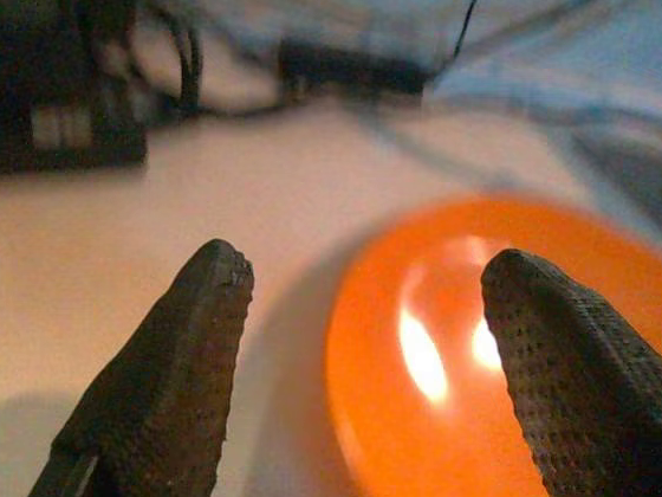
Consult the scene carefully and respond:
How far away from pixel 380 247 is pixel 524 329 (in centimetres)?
12.2

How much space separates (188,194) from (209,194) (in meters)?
0.011

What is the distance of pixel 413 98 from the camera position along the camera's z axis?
436mm

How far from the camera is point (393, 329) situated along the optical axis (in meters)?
0.185

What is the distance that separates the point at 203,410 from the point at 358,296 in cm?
11.8

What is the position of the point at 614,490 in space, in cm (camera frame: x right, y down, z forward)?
(3.6, 3.1, 6.2)

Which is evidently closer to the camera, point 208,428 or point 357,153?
point 208,428

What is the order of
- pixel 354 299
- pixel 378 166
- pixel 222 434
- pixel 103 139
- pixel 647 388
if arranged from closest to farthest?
pixel 647 388 < pixel 222 434 < pixel 354 299 < pixel 103 139 < pixel 378 166

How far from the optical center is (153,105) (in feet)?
1.002

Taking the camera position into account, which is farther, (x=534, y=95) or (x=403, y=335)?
(x=534, y=95)

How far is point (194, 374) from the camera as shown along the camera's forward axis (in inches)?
2.61

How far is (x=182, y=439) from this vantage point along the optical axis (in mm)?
64

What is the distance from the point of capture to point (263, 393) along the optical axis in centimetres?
16.3

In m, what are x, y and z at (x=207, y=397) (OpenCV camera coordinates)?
(-0.019, 0.023, 0.072)

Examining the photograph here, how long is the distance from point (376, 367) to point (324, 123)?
245mm

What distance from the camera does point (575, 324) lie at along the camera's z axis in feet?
0.237

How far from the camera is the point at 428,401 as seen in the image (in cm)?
16.9
